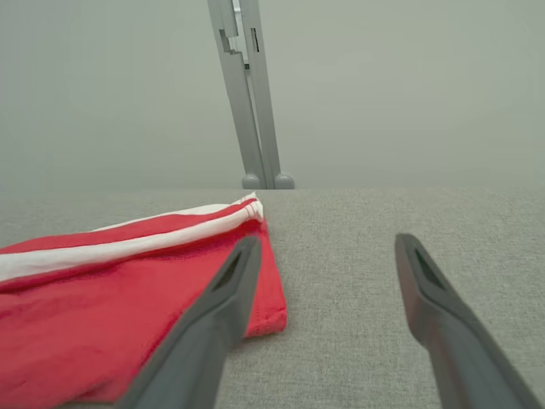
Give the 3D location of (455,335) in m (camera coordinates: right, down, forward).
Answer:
(0.040, 0.029, 0.067)

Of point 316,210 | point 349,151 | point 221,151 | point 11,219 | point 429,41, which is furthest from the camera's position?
point 221,151

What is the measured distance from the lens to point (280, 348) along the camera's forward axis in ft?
0.666

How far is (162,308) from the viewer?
0.725 ft

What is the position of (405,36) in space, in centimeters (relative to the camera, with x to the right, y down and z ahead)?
(20.3, -25.7, 50.1)

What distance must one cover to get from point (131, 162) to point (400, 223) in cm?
62.2

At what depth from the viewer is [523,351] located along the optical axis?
0.175m

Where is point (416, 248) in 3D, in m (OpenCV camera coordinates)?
(0.043, 0.013, 0.094)

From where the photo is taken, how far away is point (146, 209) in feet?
1.237

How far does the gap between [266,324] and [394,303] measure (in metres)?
0.088

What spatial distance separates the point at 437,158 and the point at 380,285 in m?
0.442

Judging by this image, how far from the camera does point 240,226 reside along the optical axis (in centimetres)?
28.7

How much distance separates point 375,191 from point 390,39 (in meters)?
0.295

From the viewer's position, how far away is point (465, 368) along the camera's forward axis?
0.200 feet

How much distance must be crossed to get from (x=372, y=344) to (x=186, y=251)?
0.156m

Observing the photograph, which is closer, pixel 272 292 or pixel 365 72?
pixel 272 292

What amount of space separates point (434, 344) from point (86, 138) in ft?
2.645

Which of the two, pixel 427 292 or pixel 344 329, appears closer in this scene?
pixel 427 292

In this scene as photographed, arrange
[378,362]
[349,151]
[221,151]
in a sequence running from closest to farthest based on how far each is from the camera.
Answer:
1. [378,362]
2. [349,151]
3. [221,151]

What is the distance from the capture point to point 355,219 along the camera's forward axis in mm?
310

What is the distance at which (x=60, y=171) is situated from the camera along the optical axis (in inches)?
31.90

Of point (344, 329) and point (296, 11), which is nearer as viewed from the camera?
point (344, 329)

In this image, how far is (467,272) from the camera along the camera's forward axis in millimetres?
233
